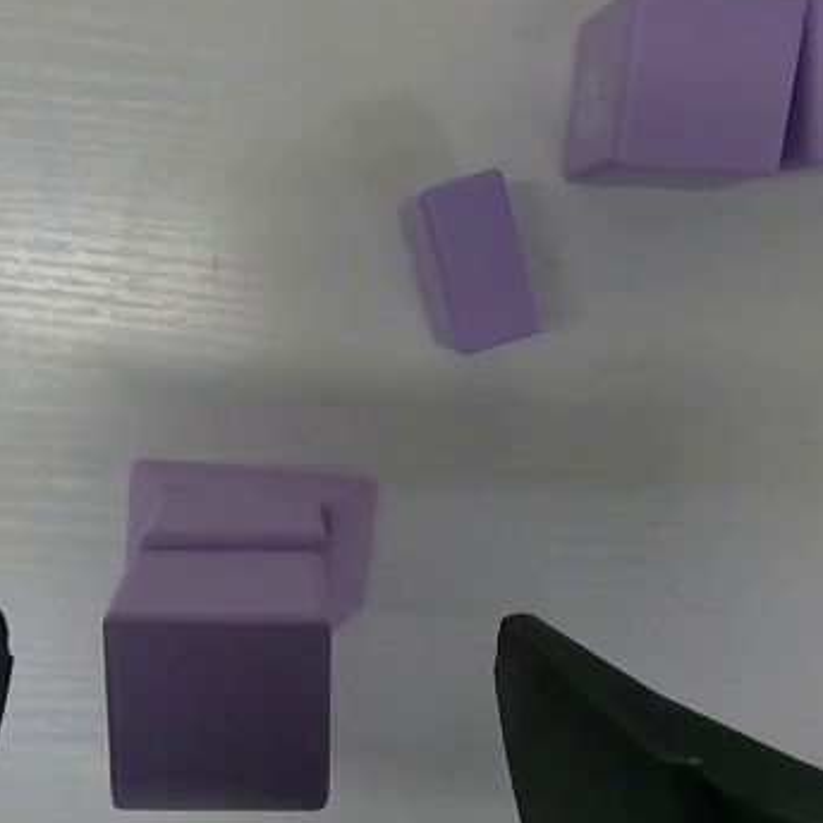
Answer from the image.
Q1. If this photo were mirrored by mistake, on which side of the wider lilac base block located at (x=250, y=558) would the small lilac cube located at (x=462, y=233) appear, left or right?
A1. left

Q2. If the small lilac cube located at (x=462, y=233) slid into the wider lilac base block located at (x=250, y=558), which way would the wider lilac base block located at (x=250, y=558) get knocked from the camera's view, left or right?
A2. left

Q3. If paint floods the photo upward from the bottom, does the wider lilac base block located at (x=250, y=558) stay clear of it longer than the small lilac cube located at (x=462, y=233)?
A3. no

